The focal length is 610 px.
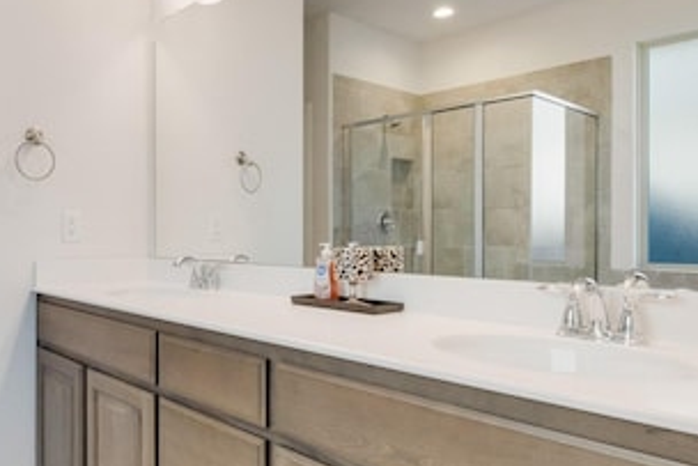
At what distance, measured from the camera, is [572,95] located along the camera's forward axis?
1.47 meters

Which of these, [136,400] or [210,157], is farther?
[210,157]

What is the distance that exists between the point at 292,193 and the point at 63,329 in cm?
88

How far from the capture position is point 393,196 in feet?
5.73

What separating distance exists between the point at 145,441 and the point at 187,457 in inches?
7.0

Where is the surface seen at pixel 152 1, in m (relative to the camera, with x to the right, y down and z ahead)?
(-0.83, -0.98, 2.44)

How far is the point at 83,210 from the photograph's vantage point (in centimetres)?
217

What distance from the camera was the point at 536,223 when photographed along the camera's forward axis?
4.93 feet

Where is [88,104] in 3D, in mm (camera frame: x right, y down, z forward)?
(-1014, -502, 2193)

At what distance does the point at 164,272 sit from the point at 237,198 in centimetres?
50

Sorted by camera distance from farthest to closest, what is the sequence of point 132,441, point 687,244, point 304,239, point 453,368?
point 304,239
point 132,441
point 687,244
point 453,368

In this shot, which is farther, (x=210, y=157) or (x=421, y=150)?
(x=210, y=157)

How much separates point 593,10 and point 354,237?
786mm

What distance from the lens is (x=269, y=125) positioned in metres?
2.06

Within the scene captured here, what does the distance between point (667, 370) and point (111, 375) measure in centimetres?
129

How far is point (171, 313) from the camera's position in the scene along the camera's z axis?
147cm

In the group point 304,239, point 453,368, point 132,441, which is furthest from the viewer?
point 304,239

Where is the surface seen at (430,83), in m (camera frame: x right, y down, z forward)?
(0.19, -0.38, 1.66)

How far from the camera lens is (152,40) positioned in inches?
95.7

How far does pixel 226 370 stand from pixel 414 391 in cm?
46

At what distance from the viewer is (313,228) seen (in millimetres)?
1911

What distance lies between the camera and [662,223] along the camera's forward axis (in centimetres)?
133

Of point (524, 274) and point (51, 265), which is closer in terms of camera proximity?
point (524, 274)
